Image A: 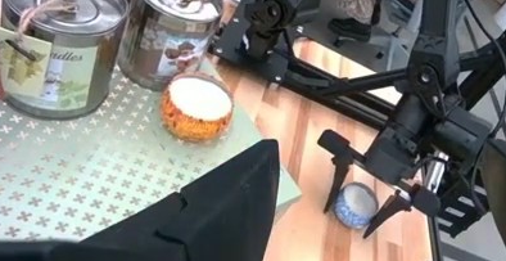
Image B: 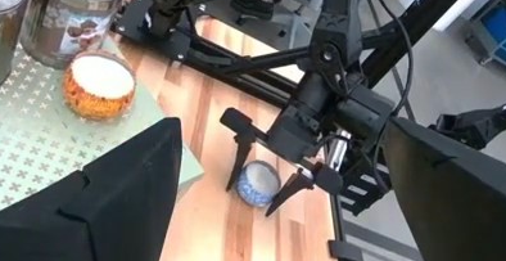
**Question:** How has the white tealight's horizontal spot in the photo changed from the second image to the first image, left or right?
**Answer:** right

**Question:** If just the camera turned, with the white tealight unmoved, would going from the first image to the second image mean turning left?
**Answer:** no

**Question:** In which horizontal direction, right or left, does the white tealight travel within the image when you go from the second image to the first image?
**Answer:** right

